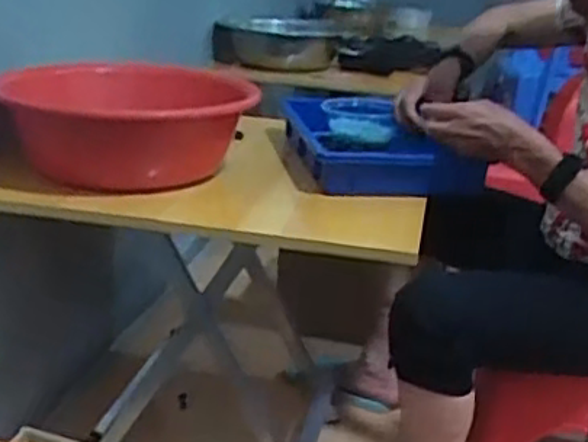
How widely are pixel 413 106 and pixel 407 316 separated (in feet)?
1.235

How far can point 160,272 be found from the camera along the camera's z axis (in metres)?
1.579

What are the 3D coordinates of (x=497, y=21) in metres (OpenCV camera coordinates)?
(0.365, -0.359, 1.489)

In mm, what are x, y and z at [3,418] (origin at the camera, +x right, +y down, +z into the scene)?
(-569, 386, 1641)

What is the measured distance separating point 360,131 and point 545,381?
0.529 m

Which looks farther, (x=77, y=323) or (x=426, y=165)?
(x=77, y=323)

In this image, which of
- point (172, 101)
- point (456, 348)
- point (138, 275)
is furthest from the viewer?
point (138, 275)

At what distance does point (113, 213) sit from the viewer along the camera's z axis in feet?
3.299

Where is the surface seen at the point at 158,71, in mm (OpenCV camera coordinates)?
(-198, -218, 1221)

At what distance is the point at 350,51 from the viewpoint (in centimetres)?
234.1

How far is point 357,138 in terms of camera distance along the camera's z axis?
4.578ft

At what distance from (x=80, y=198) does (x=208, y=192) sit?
0.166 meters

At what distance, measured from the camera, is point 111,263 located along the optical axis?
1505 millimetres

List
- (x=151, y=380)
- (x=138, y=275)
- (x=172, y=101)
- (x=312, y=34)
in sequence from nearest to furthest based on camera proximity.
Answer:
1. (x=172, y=101)
2. (x=151, y=380)
3. (x=138, y=275)
4. (x=312, y=34)

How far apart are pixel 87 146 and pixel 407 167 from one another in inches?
17.63

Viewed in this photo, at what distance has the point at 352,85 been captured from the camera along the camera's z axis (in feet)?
7.272

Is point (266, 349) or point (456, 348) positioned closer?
point (456, 348)

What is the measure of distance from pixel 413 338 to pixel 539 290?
0.219m

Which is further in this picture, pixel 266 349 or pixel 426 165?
pixel 266 349

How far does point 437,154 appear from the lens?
1.184m

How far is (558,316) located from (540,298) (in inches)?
1.56

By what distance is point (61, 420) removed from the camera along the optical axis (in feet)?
5.667

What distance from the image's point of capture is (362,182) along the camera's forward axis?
1167 millimetres
